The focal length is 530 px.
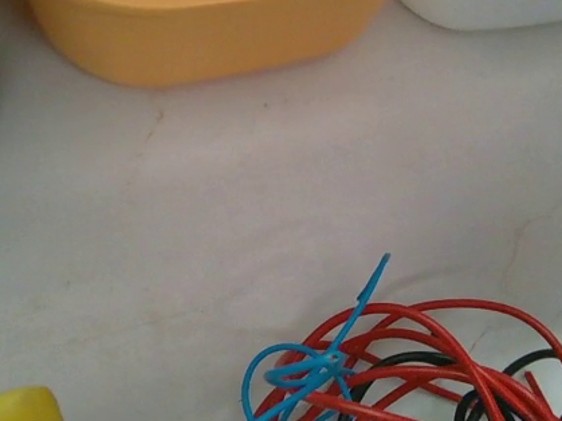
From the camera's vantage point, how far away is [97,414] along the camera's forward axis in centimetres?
16.9

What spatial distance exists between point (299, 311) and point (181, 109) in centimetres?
9.2

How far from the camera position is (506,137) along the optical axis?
25.0 cm

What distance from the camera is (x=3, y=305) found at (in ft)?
0.571

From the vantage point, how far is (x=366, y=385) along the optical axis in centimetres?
18.3

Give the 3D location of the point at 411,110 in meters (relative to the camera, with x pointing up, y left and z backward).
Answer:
(0.046, -0.060, -0.241)

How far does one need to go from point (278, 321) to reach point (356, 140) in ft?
0.283

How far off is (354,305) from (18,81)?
0.498ft

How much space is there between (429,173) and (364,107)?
0.136 feet

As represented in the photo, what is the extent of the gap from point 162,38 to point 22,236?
0.268ft

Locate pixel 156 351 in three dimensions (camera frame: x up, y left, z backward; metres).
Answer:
(-0.048, 0.042, -0.180)

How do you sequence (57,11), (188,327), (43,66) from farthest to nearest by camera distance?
1. (43,66)
2. (188,327)
3. (57,11)

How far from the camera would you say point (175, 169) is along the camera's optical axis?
0.204 metres

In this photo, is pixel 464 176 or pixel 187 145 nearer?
pixel 187 145

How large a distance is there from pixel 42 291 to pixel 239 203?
7.5 cm

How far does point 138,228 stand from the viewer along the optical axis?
193mm

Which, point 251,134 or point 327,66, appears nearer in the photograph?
point 251,134

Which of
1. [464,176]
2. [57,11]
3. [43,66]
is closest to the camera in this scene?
[57,11]

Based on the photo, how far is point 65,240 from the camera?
18.5 cm

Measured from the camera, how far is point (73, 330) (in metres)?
0.176

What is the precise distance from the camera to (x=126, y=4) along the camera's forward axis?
149 millimetres

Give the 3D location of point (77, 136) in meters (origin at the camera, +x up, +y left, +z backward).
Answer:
(0.027, 0.075, -0.199)

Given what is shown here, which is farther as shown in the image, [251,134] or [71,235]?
[251,134]
